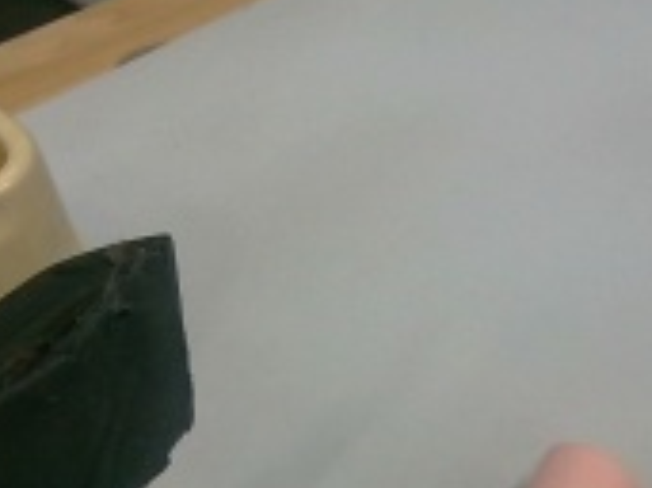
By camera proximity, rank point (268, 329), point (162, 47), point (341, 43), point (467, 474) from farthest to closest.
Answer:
point (162, 47) > point (341, 43) > point (268, 329) > point (467, 474)

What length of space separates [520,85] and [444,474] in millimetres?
213

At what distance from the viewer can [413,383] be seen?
0.275m

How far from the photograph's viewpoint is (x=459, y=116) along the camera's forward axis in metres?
0.380

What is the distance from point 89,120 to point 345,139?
0.115 m

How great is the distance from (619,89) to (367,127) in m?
0.124

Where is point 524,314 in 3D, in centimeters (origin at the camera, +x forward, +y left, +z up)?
(29.0, -7.1, -2.5)

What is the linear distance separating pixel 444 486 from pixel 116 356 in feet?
0.609

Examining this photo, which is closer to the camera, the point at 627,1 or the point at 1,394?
the point at 1,394

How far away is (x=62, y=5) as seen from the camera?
181.9 cm

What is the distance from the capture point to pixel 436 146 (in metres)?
0.365

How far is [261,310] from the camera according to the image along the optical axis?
0.307 metres

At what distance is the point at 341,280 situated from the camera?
0.313 m

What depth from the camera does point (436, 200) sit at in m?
0.340

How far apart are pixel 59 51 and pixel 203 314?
0.233m

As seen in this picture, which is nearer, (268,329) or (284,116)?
(268,329)

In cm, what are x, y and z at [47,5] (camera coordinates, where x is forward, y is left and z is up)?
(182.8, 54.4, 48.1)

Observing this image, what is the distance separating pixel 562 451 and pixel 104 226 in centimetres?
20.6

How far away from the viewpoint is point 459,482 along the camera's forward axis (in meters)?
0.246

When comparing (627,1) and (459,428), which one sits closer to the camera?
(459,428)

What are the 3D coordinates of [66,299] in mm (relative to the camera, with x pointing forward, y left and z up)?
(80, 22, -5)

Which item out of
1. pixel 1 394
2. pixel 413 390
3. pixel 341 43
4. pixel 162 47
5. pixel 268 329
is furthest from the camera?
pixel 162 47

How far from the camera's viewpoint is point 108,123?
15.67 inches
